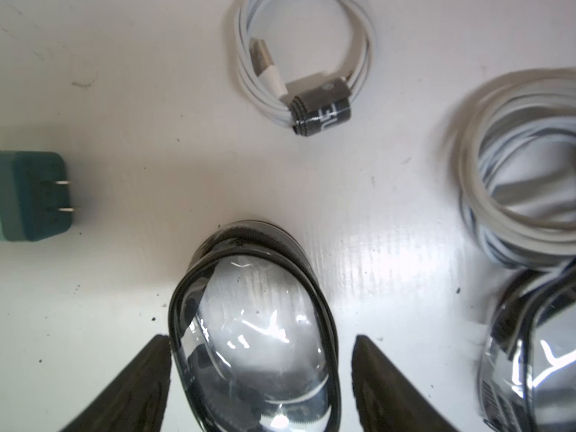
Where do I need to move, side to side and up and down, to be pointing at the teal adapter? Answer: Left by 11.6 cm, up by 4.0 cm
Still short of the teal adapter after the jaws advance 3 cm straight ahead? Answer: Yes
